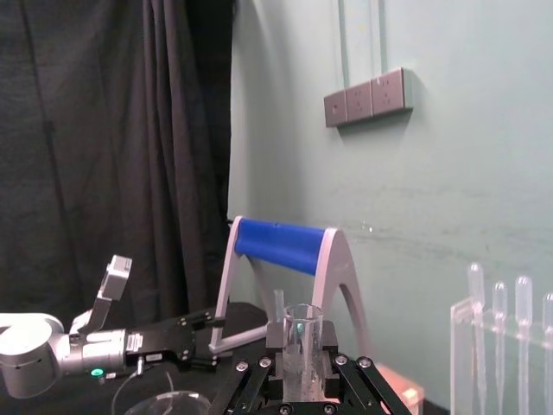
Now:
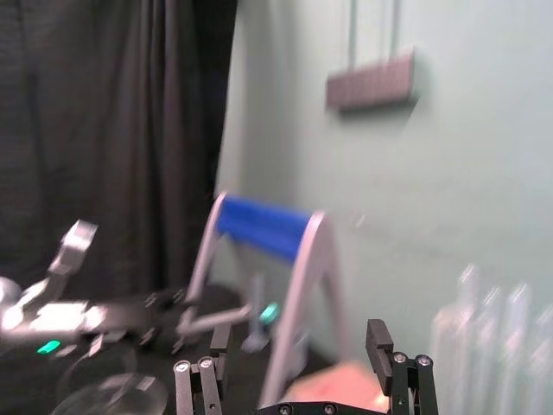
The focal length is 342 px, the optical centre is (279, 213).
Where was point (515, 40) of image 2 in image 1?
[495, 49]
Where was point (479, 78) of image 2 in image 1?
[466, 86]
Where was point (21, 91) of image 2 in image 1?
[39, 139]
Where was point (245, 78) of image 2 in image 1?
[245, 104]
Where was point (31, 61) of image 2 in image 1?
[47, 111]
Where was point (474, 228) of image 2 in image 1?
[480, 226]
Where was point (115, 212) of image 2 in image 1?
[133, 243]
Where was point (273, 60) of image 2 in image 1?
[271, 86]
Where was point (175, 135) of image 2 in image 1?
[186, 165]
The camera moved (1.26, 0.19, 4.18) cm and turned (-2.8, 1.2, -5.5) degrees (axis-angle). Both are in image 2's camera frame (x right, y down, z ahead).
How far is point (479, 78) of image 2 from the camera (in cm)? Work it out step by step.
Match in image 1: (466, 86)
Lens distortion: small
Corrected for the turn = (466, 86) rotated by (2.8, -1.2, 5.5) degrees = (472, 87)
Disparity in y = 87 - 78 = 9 px, too small to triangulate
Depth by eye ~ 62.6 cm
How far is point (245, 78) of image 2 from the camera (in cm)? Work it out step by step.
Match in image 1: (245, 104)
Lens distortion: small
Corrected for the turn = (245, 104) rotated by (2.8, -1.2, 5.5) degrees = (249, 82)
Disparity in x = 249 - 245 = 4 px, too small to triangulate
Depth by eye ~ 131.6 cm
